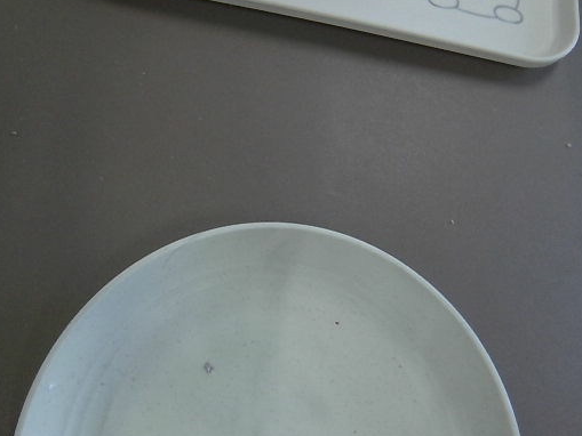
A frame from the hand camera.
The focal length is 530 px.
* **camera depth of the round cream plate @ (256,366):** 23.6cm
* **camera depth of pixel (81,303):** 23.7cm
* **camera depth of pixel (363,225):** 27.1cm
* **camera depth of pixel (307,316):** 24.6cm
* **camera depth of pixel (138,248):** 24.9cm
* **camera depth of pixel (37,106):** 26.6cm
